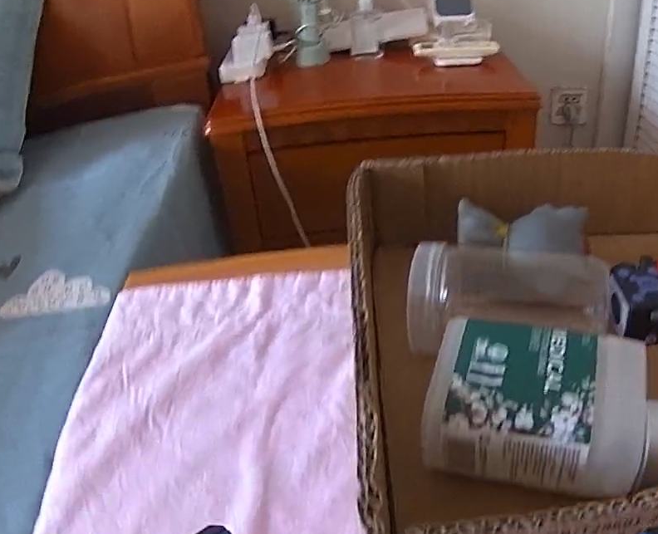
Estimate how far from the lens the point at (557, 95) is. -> Approx. 48.8 in
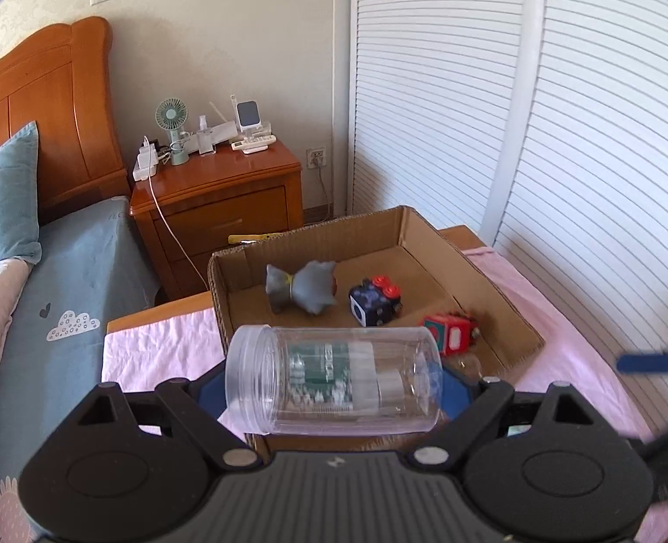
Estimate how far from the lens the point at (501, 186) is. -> Approx. 23.7 in
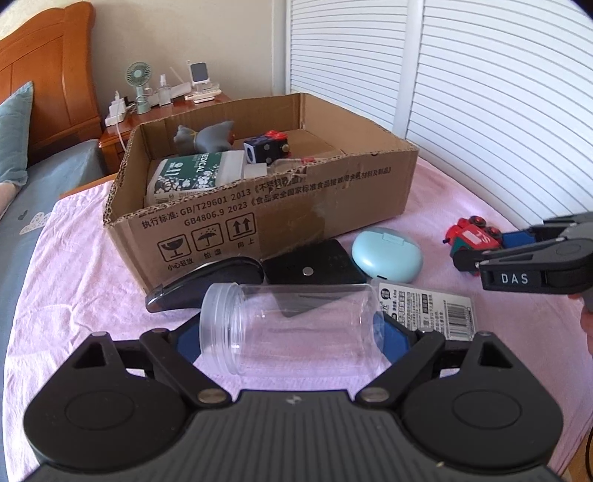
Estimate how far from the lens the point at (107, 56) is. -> Approx. 27.9 in
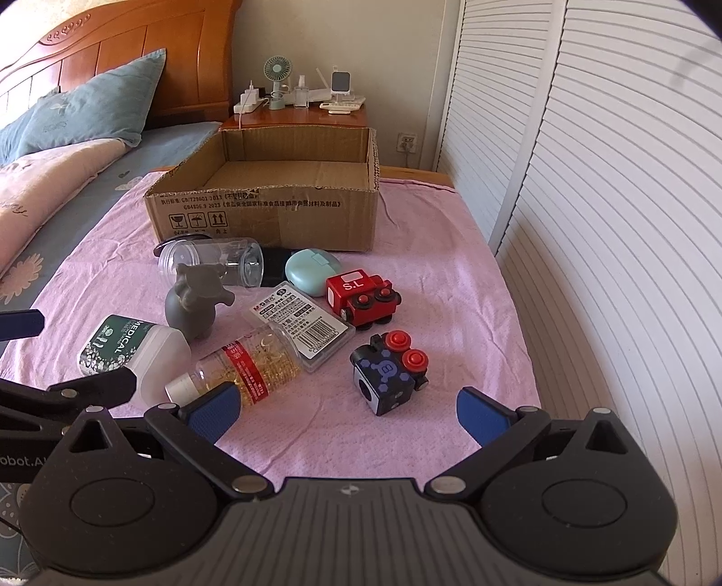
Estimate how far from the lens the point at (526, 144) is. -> Approx. 21.7 in
